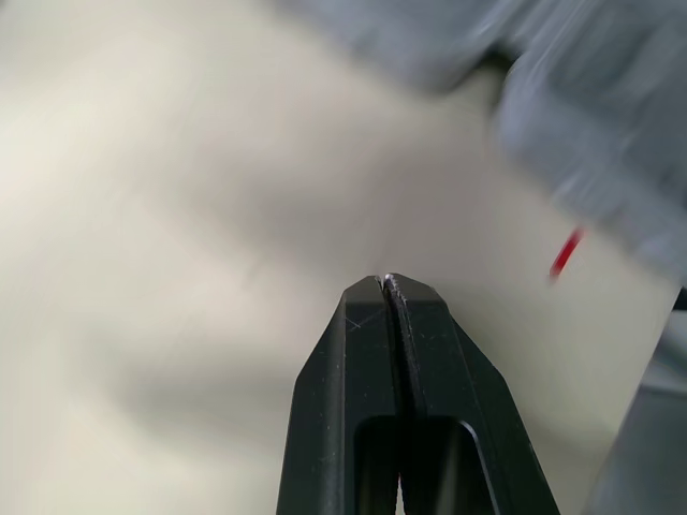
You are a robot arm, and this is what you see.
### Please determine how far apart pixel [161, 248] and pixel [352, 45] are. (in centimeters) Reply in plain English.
The direct distance between pixel [161, 248] and pixel [352, 45] works out to 7.5 cm.

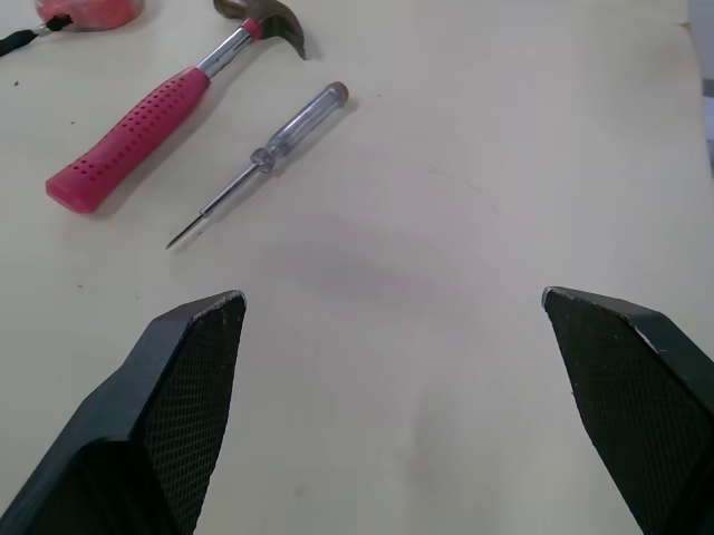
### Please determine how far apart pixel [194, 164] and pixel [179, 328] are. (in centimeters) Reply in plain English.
The direct distance between pixel [194, 164] and pixel [179, 328] works out to 16.8 cm.

